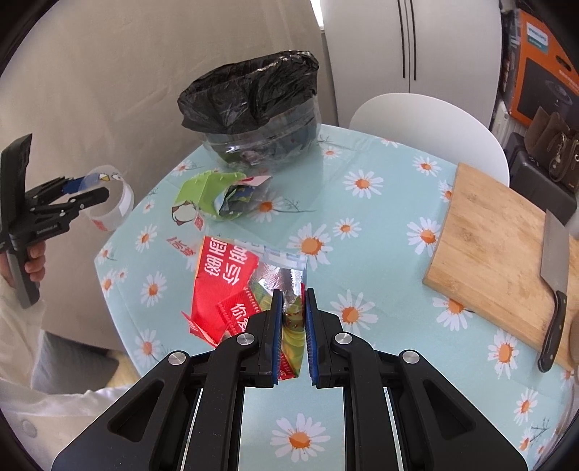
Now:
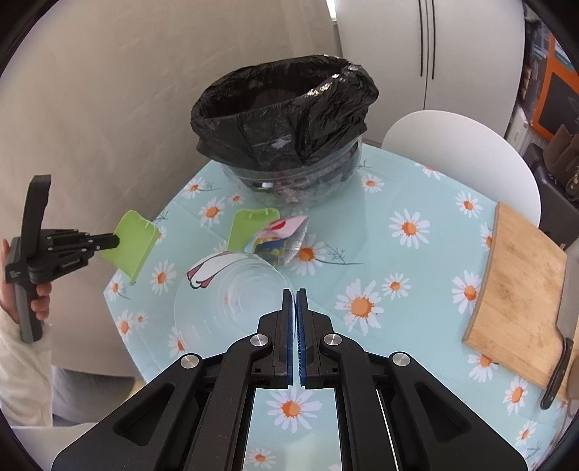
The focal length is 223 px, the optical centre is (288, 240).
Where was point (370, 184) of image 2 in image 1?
[329, 153]
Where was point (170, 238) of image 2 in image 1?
[156, 207]
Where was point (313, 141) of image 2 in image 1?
[263, 104]
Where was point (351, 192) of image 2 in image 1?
[312, 160]
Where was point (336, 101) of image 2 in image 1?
[281, 75]
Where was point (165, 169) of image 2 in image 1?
[160, 158]
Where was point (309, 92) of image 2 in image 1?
[259, 69]
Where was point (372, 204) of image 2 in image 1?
[329, 167]
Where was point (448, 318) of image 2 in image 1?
[403, 258]
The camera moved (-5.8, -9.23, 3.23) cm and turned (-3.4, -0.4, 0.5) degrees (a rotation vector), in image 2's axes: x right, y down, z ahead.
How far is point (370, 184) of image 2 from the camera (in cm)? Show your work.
In image 1: (329, 153)
Lens distortion: too large to triangulate
Estimated depth ≈ 34.5 cm
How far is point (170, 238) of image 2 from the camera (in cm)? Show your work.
In image 1: (156, 207)
Lens distortion: too large to triangulate
Estimated depth ≈ 39.4 cm
